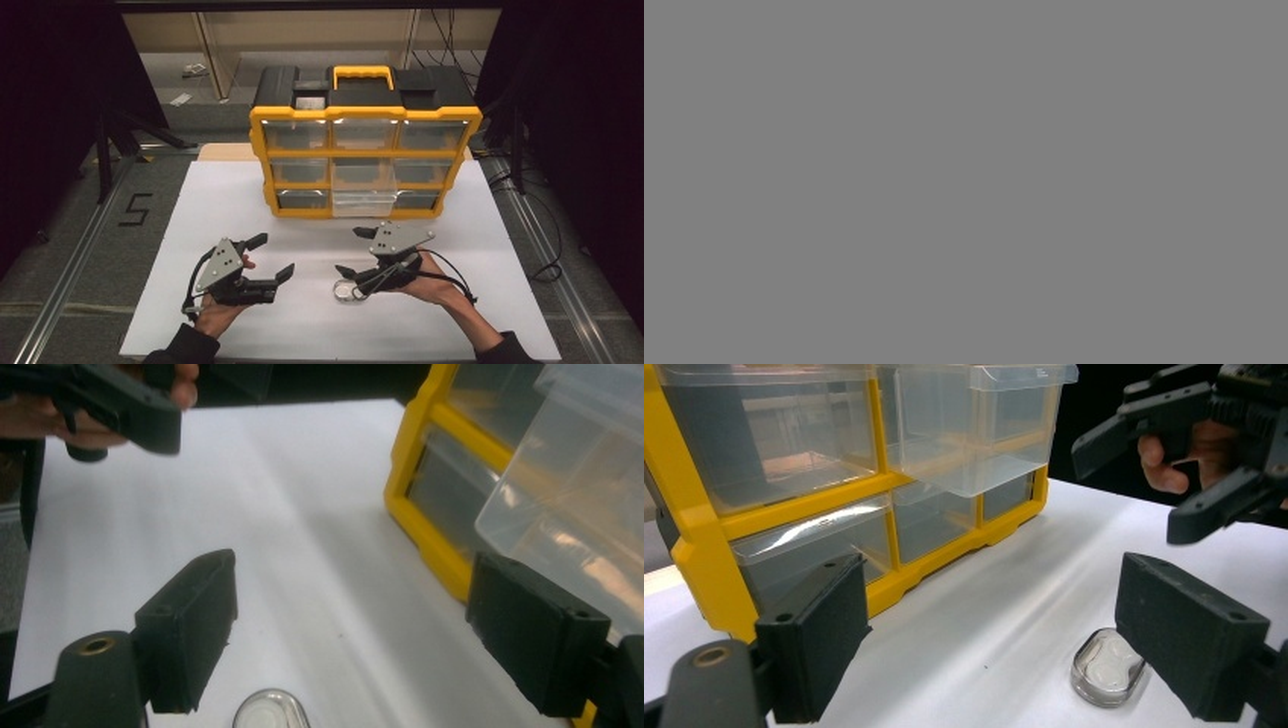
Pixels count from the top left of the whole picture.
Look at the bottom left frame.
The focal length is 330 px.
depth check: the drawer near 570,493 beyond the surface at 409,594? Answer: no
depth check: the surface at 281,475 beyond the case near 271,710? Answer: yes
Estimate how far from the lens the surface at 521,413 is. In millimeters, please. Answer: 213
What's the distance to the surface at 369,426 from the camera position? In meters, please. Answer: 0.478
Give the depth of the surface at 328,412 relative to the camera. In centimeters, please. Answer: 49.3
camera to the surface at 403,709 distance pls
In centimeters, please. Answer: 21.0
